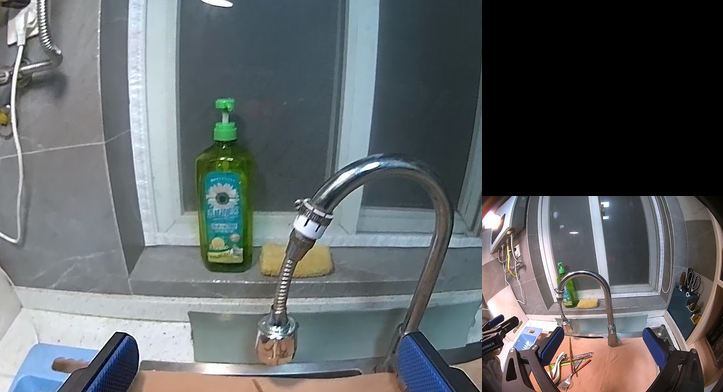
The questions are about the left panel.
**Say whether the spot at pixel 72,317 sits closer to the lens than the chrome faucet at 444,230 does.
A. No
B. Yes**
A

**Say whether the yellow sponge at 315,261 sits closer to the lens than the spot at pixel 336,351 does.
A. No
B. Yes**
A

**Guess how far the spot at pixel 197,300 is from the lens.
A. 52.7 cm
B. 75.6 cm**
A

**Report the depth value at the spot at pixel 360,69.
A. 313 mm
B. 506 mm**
B

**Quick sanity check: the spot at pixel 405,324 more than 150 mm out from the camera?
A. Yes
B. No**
A

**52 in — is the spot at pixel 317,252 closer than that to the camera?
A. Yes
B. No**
A

